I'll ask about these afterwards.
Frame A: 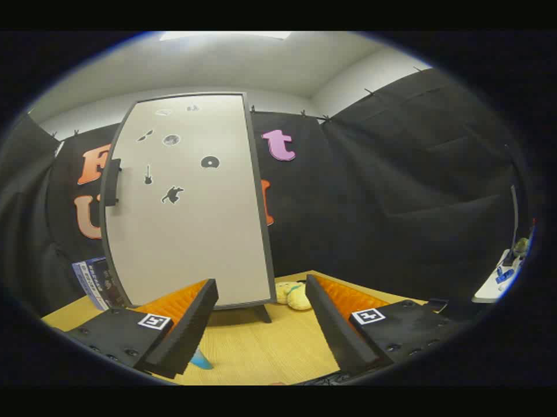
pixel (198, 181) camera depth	39.1 cm.
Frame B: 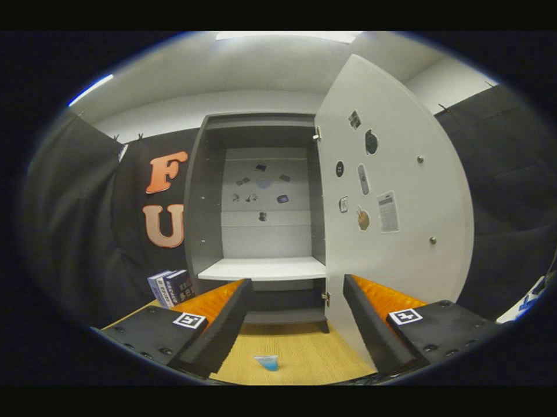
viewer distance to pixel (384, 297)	9.6 cm.
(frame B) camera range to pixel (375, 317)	7.5 cm.
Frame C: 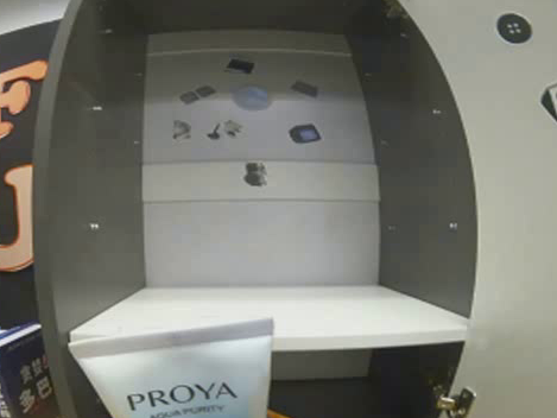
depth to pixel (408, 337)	35.1 cm.
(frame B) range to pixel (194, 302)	10.1 cm.
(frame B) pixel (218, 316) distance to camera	8.8 cm.
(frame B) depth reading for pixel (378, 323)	6.8 cm.
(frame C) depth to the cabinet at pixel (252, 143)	65.1 cm.
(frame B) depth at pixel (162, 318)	6.9 cm.
